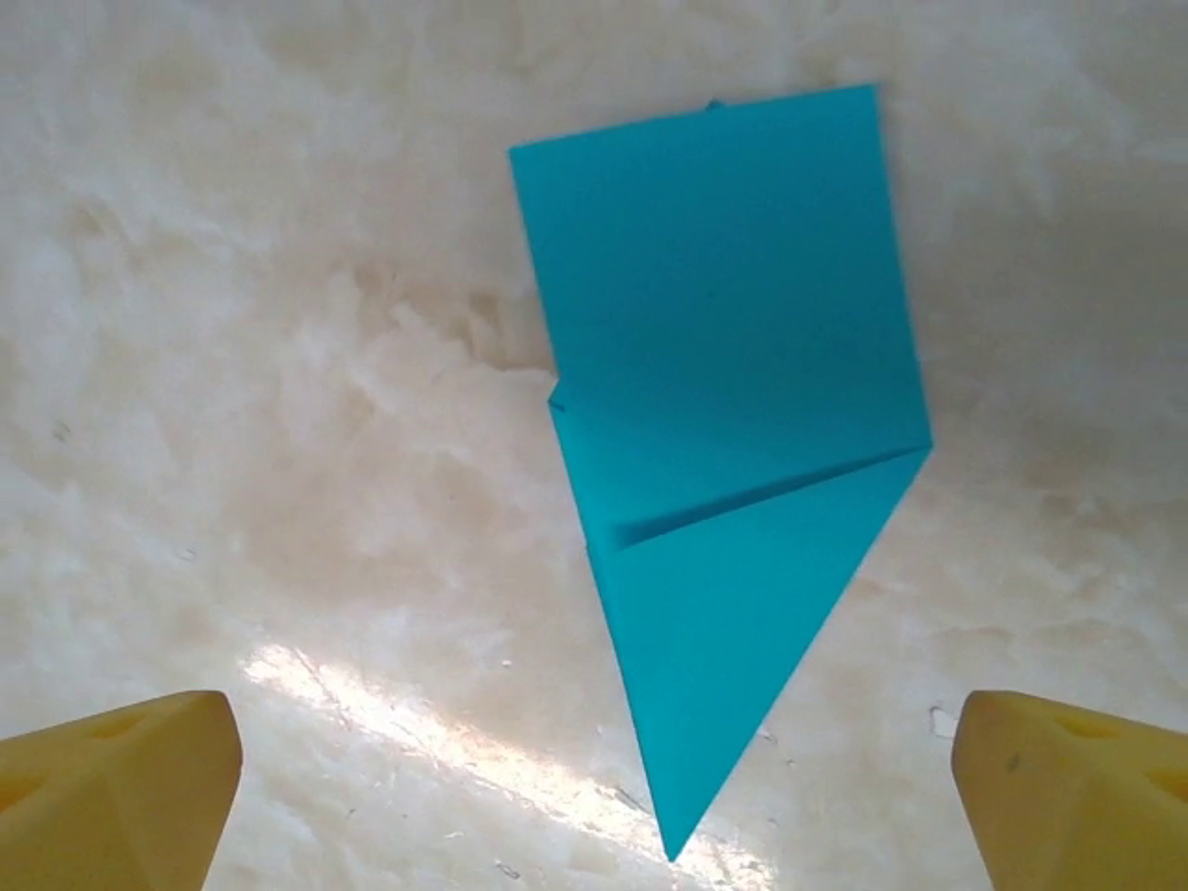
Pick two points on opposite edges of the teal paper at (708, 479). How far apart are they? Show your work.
Actual size ≈ 9.8 cm
Endpoints: (578, 501), (928, 444)
Size in pixels = √((928 − 578)² + (501 − 444)²) = 355 px
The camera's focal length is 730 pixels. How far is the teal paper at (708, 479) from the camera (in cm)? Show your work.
Distance = focal length × actual size / size in pixels = 730 × 9.8 / 355 = 20.2 cm
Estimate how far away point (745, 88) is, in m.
0.206
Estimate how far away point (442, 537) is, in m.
0.216
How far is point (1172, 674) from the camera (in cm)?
19.4
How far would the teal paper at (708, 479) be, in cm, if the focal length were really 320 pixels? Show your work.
Distance = focal length × actual size / size in pixels = 320 × 9.8 / 355 = 8.8 cm
